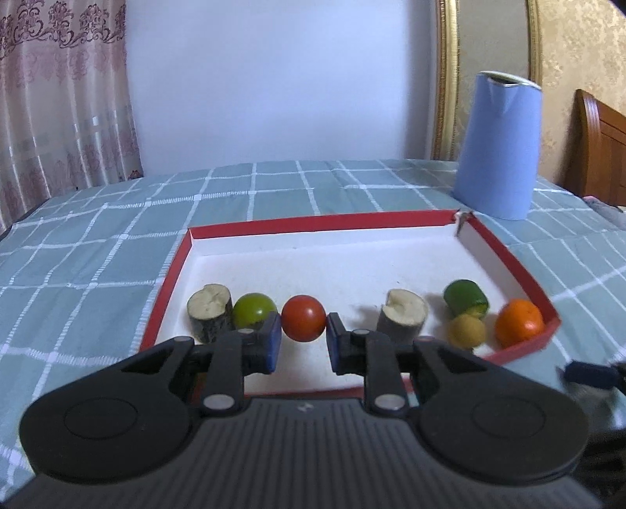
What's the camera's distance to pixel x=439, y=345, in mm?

86 mm

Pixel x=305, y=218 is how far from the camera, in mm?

302 mm

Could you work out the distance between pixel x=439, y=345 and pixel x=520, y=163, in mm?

421 mm

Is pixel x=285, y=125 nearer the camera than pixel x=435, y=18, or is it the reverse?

pixel x=435, y=18

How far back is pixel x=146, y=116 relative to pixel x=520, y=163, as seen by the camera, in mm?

686 mm

